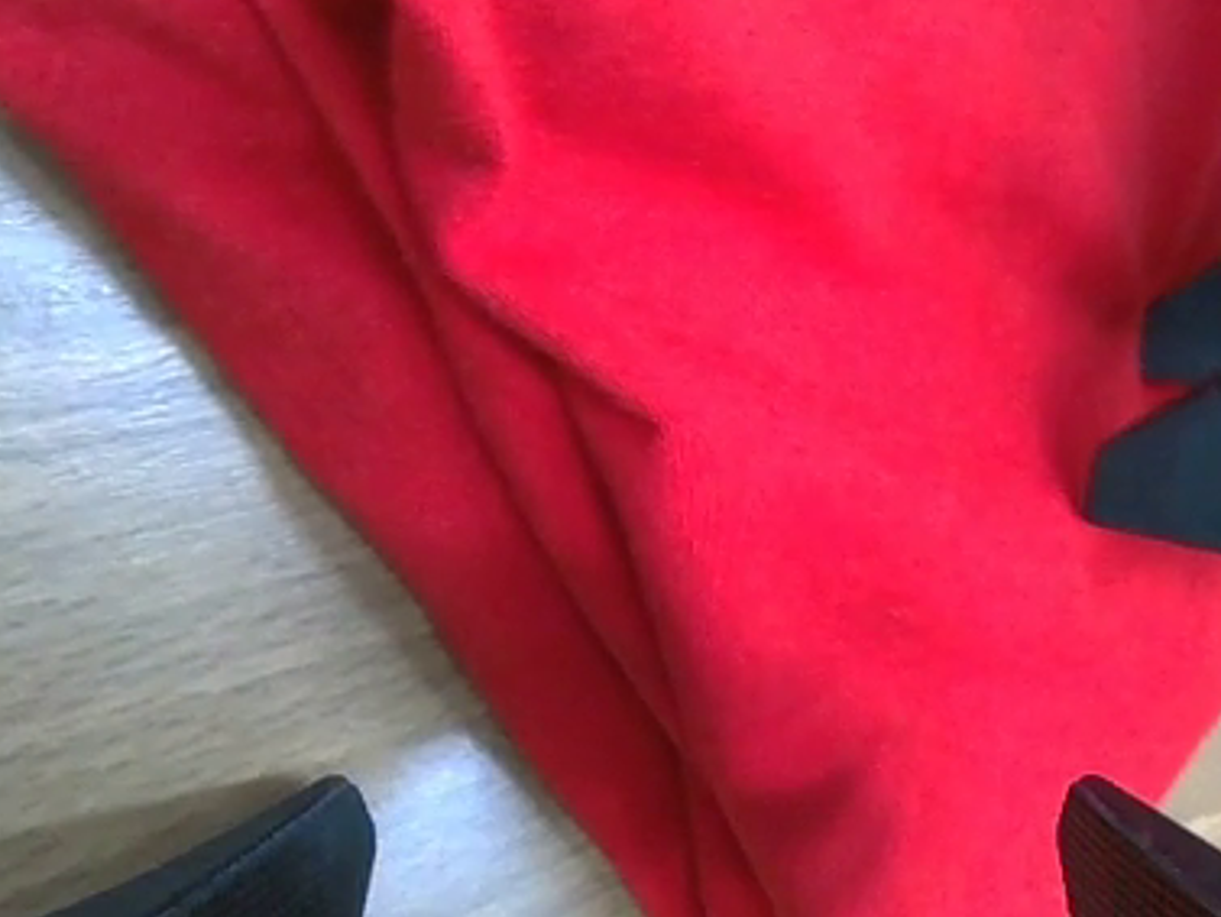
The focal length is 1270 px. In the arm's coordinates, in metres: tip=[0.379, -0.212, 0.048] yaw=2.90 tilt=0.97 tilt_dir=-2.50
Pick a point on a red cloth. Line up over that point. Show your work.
Red cloth: pixel (681, 234)
Going straight down, the gripper lands at: (601, 770)
Gap right in the image ~ 0.003 m
Gap up in the image ~ 0.066 m
Image right, in the arm's axes = (cos(yaw), sin(yaw)) = (cos(2.90), sin(2.90)) = (-0.971, 0.239)
Image up, in the arm's axes = (-sin(yaw), cos(yaw)) = (-0.239, -0.971)
Move = gap right * image right + gap up * image up = 0.003 * (-0.971, 0.239) + 0.066 * (-0.239, -0.971) = (-0.019, -0.063) m
Goal = tip + move = (0.379, -0.212) + (-0.019, -0.063) = (0.360, -0.275) m
Length of the move = sqrt((-0.019)**2 + (-0.063)**2) = 0.066 m
Lined up already (within 0.02 m)? 0.066 >= 0.02, so no
